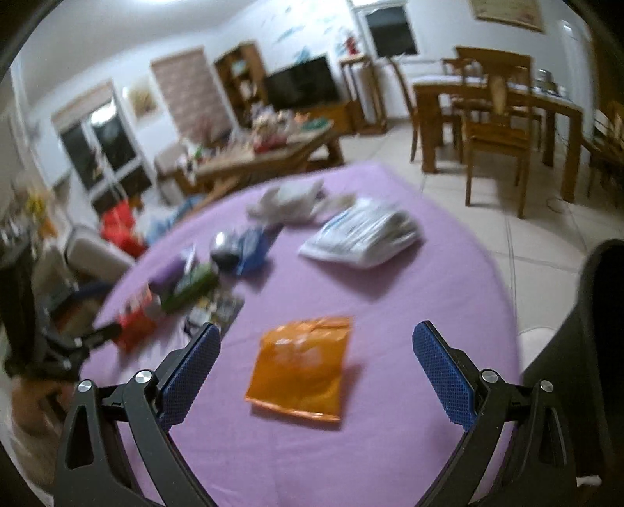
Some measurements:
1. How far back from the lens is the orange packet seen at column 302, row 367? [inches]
~5.2 inches
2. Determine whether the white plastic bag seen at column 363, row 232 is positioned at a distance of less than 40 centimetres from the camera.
yes
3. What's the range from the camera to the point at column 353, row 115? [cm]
~278.3 centimetres
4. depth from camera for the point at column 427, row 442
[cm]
~8.9 centimetres
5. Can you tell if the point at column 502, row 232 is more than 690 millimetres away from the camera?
yes
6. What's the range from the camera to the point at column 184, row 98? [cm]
~279.4 centimetres
